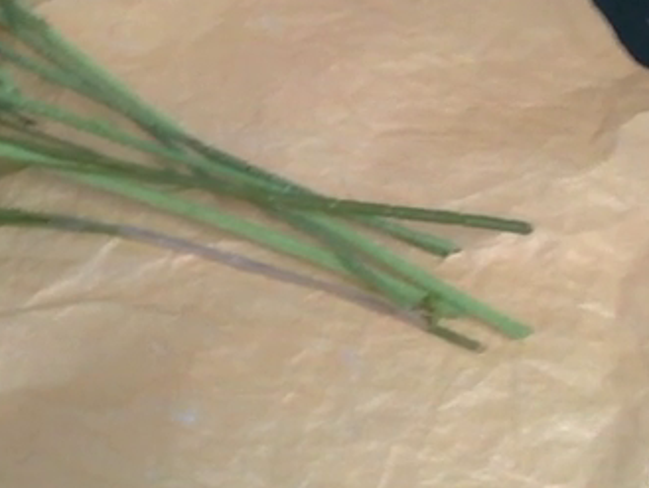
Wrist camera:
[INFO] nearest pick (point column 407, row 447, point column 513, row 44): point column 407, row 447
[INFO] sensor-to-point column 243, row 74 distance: 17.0 in
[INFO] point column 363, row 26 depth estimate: 18.2 in
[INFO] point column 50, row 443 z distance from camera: 12.4 in
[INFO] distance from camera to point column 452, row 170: 16.2 in
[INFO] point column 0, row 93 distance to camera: 14.0 in
